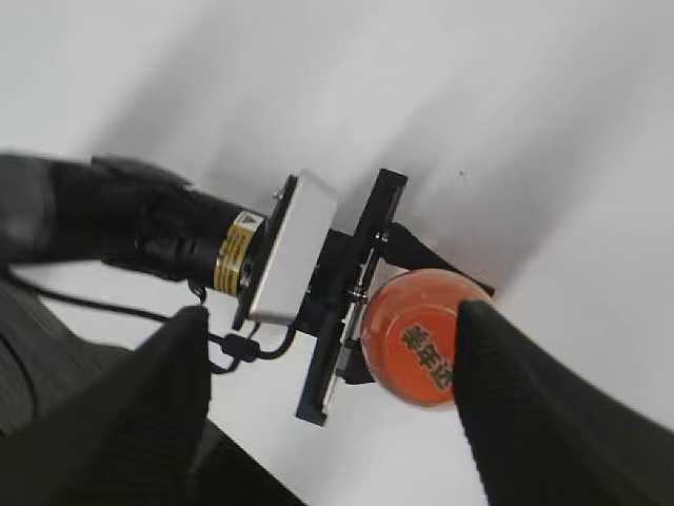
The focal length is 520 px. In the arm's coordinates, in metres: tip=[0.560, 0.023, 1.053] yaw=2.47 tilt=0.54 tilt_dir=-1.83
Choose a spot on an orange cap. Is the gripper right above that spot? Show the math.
Orange cap: pixel (408, 337)
Spot straight below the gripper: (381, 309)
Offset right in the picture ≈ 0.014 m
Offset up in the picture ≈ -0.004 m
Picture right, in the arm's axes = (cos(yaw), sin(yaw)) = (cos(2.47), sin(2.47)) = (-0.783, 0.622)
Picture up, in the arm's axes = (-sin(yaw), cos(yaw)) = (-0.622, -0.783)
Move = offset right × picture right + offset up × picture up = 0.014 × (-0.783, 0.622) + (-0.004) × (-0.622, -0.783) = (-0.008, 0.012) m
New position = tip + move = (0.560, 0.023) + (-0.008, 0.012) = (0.552, 0.035) m
Distance to move = √((-0.008)² + 0.012²) = 0.014 m
Lined up (within 0.02 m)? 0.014 < 0.02, so yes
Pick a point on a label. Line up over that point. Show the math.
Label: pixel (246, 224)
Spot straight below the gripper: (381, 309)
Offset right in the picture ≈ -0.092 m
Offset up in the picture ≈ 0.043 m
Picture right, in the arm's axes = (cos(yaw), sin(yaw)) = (cos(2.47), sin(2.47)) = (-0.783, 0.622)
Picture up, in the arm's axes = (-sin(yaw), cos(yaw)) = (-0.622, -0.783)
Move = offset right × picture right + offset up × picture up = -0.092 × (-0.783, 0.622) + 0.043 × (-0.622, -0.783) = (0.045, -0.091) m
New position = tip + move = (0.560, 0.023) + (0.045, -0.091) = (0.605, -0.068) m
Distance to move = √(0.045² + (-0.091)²) = 0.102 m
Lined up before the move (within 0.02 m)? 0.102 ≥ 0.02, so no
